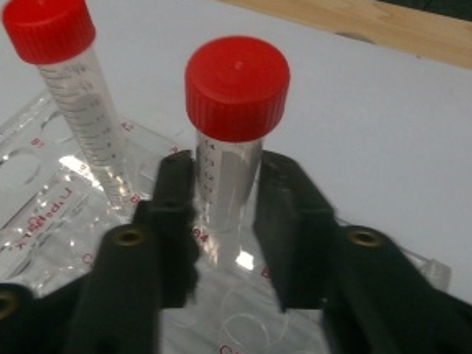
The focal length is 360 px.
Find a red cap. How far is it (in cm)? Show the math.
Pixel: (46, 18)
Edge pixels: (10, 38), (87, 10)
Size in pixels = sqrt((87 - 10)**2 + (38 - 10)**2) = 82 px
Physical size ~ 2.0 cm
Distance from the camera = focal length * physical size / size in pixels = 360 * 2.0 / 82 = 8.8 cm
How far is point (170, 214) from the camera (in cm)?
7.4
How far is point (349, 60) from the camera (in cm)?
26.0
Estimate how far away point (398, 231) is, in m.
0.181
